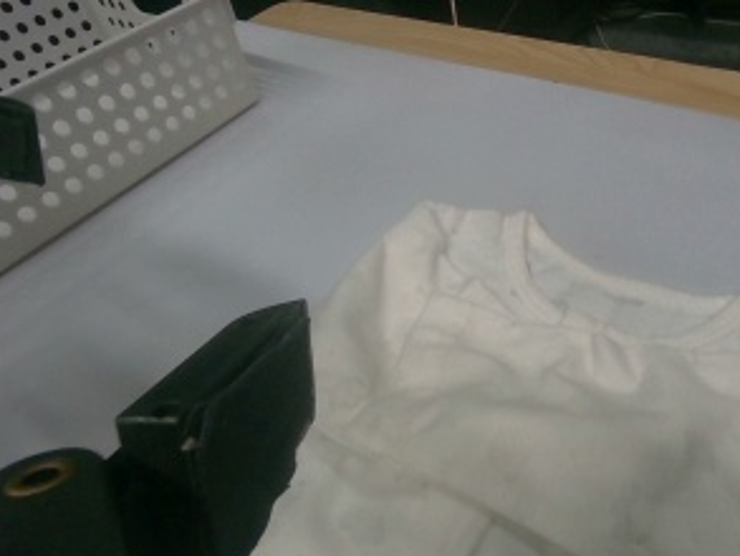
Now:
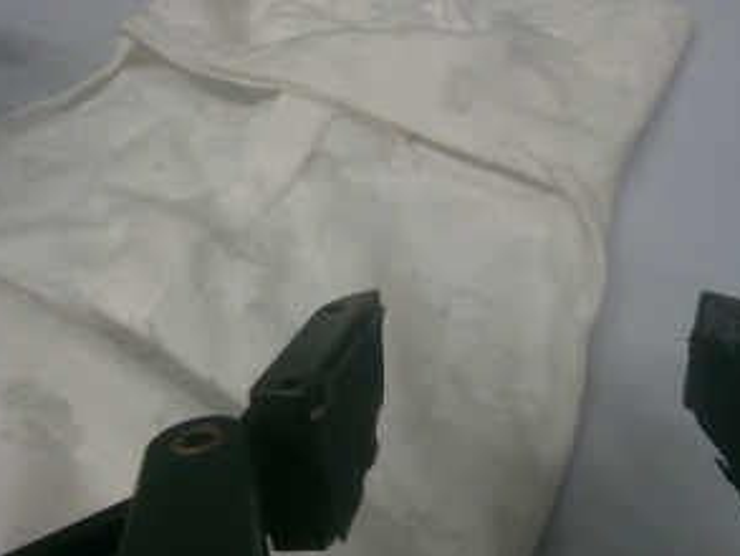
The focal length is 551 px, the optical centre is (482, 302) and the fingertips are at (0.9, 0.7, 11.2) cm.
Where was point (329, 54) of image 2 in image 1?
[486, 447]
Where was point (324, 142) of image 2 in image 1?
[480, 555]
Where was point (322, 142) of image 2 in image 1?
[477, 554]
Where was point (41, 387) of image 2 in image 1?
out of view
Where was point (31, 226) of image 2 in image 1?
out of view
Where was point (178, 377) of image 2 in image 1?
out of view
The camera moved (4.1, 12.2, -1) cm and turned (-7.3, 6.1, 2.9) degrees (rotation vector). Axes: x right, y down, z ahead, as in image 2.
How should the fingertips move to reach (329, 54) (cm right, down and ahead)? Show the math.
Same point in image 1: (486, 447)
Lens distortion: small
Without the rotation = (486, 447) rotated by (7.3, -6.1, -2.9) degrees = (433, 375)
Shift in y = 375 - 54 = 321 px
Pixels from centre = 375 - 302 = 73 px
Depth = (focal length * move down - pixels from centre * move ahead) / shift = (551 * 12.2 - 73 * (-1)) / 321 = (6722.2 - (-73)) / 321 = 6795.2 / 321 = 21.2 cm
Right of the camera = (x - centre x) * depth / focal length = (329 - 482) * 21.2 / 551 = -5.9 cm
Down from the camera = (y - centre y) * depth / focal length = (54 - 302) * 21.2 / 551 = -9.5 cm
Offset = (right, down, depth) - fingertips = (-5.9, -9.5, 21.2) - (0.9, 0.7, 11.2) = (-6.8, -10.2, 10.0) cm
If I closed now, would that point be between the fingertips? no
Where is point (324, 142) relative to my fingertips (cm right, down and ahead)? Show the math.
Same point in image 1: (480, 555)
Lens distortion: small
Without the rotation = (480, 555) rotated by (7.3, -6.1, -2.9) degrees = (433, 476)
Shift in y = 476 - 142 = 334 px
Pixels from centre = 476 - 302 = 174 px
Depth = (focal length * move down - pixels from centre * move ahead) / shift = (551 * 12.2 - 174 * (-1)) / 334 = (6722.2 - (-174)) / 334 = 6896.2 / 334 = 20.6 cm
Right of the camera = (x - centre x) * depth / focal length = (324 - 482) * 20.6 / 551 = -5.9 cm
Down from the camera = (y - centre y) * depth / focal length = (142 - 302) * 20.6 / 551 = -6.0 cm
Offset = (right, down, depth) - fingertips = (-5.9, -6.0, 20.6) - (0.9, 0.7, 11.2) = (-6.8, -6.7, 9.4) cm
If I closed now, would that point be between the fingertips? no
